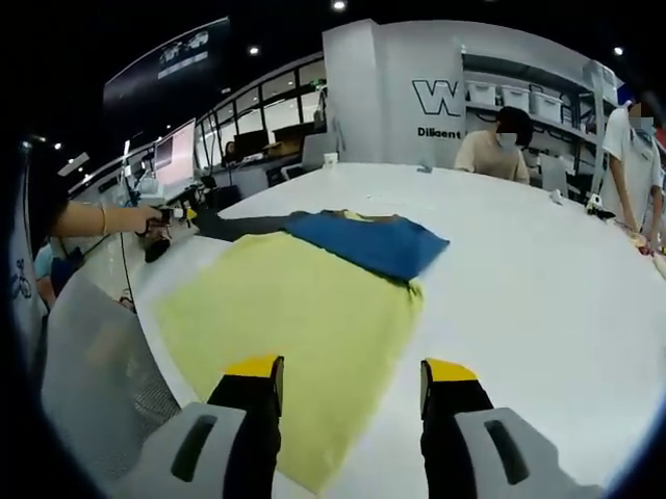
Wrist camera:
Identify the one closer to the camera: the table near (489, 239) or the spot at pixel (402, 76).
the table near (489, 239)
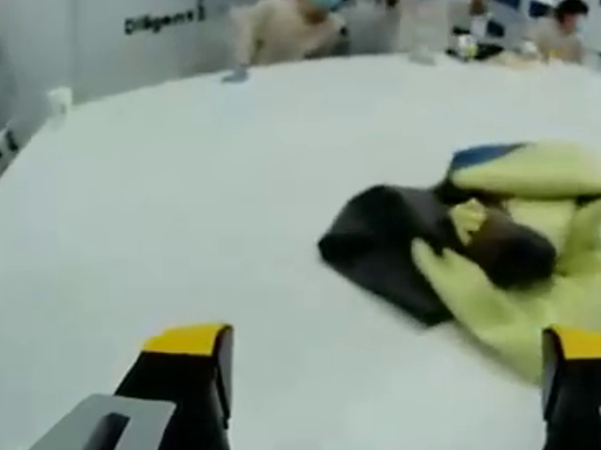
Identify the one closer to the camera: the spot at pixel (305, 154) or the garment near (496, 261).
the garment near (496, 261)
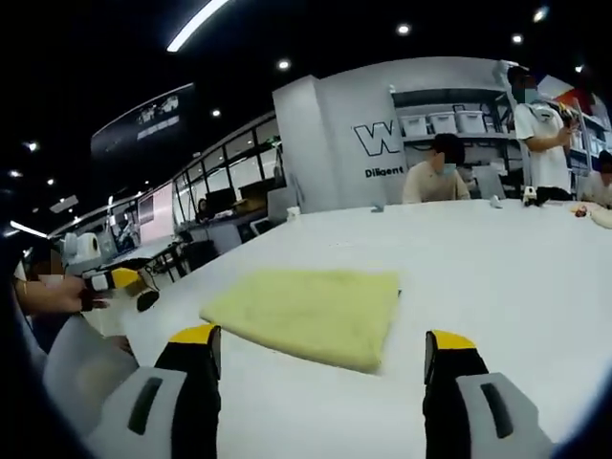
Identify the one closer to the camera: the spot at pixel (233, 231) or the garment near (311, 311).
the garment near (311, 311)
